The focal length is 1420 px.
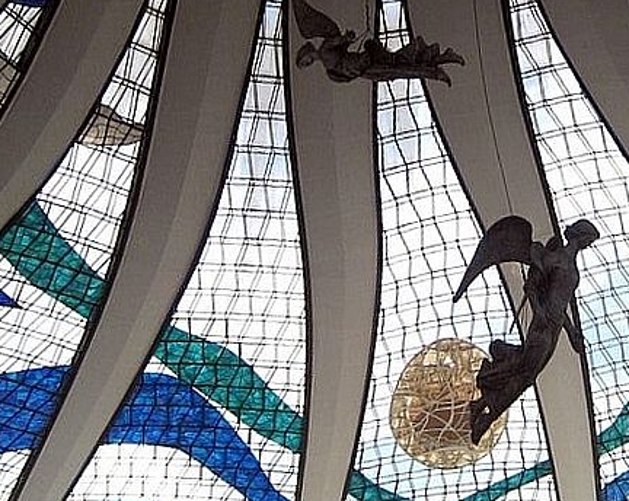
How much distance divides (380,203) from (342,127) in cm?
237

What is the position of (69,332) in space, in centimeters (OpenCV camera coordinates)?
(-531, 178, 3145)

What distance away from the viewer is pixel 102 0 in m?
26.6

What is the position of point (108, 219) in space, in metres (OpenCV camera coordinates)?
(-4.29, -0.66, 30.08)

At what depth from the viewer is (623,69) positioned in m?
27.8

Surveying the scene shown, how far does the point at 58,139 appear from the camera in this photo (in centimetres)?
2805

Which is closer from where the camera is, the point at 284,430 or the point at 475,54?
the point at 475,54

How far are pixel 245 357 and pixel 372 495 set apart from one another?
521 centimetres

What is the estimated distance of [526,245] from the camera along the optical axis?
22259 mm

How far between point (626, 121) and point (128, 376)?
12460 millimetres

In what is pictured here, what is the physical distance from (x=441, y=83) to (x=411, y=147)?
76.3 inches

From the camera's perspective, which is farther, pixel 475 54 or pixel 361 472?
pixel 361 472

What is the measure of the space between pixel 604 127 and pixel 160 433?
42.4 ft

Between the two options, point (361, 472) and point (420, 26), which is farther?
point (361, 472)

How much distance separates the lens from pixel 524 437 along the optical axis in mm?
33682

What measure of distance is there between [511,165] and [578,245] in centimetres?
877

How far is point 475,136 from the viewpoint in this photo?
97.8ft

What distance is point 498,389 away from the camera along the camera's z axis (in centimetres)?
2202

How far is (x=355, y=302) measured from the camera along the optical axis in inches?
1278

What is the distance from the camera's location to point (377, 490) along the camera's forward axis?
1388 inches

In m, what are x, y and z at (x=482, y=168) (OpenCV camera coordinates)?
(3.60, -1.76, 30.25)
